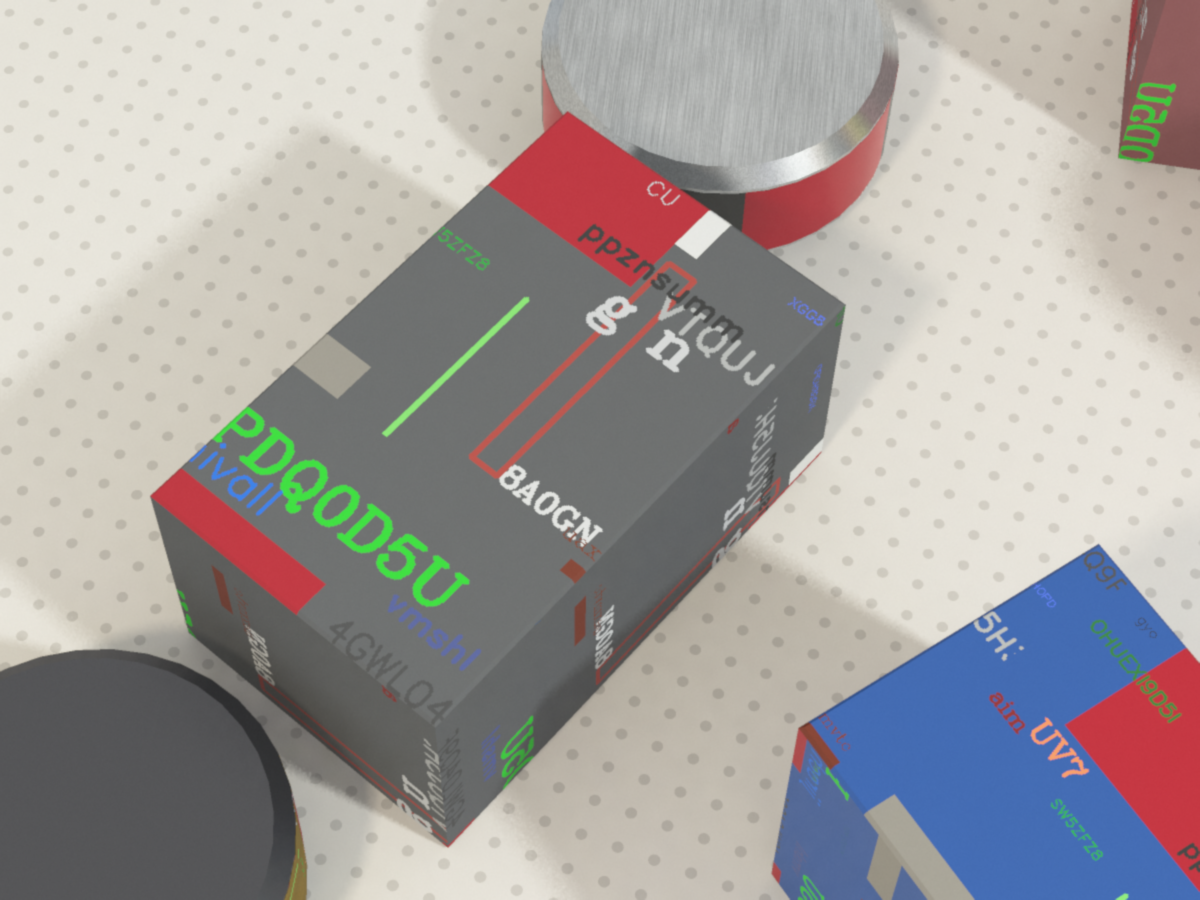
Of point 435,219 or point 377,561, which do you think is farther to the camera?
point 435,219

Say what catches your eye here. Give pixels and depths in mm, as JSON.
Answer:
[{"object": "can", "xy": [733, 99], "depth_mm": 611}]

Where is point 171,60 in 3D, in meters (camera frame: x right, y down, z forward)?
(-0.108, -0.098, 0.659)

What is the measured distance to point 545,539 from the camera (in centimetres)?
52.0

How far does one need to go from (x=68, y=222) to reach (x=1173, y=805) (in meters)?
0.30

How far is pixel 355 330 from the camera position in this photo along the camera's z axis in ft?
1.78

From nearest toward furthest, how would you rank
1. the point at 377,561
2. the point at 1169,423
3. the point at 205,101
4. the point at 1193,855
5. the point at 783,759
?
the point at 1193,855 < the point at 377,561 < the point at 783,759 < the point at 1169,423 < the point at 205,101

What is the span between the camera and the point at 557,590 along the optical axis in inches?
20.23

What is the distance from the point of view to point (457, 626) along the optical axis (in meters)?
0.51

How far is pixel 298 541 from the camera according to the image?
51.9cm

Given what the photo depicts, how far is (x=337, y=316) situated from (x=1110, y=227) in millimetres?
188

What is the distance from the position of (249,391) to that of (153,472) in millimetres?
30

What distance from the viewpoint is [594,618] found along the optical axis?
1.770 feet

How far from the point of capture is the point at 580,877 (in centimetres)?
55.2

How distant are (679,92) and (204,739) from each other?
0.19m

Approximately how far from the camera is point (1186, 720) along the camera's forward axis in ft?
1.60

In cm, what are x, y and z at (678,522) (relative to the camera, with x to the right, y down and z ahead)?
(1.6, 1.5, 54.6)

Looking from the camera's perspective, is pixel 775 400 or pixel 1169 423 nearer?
pixel 775 400
